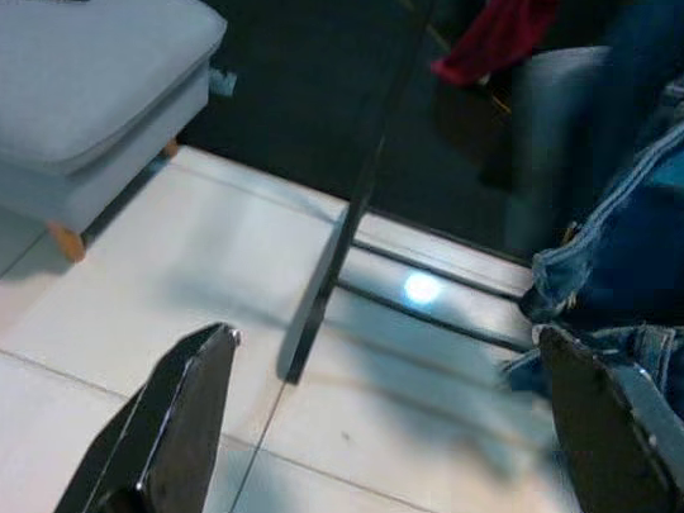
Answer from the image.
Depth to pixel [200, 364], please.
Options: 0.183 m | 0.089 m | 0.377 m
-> 0.089 m
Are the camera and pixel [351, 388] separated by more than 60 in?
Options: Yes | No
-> No
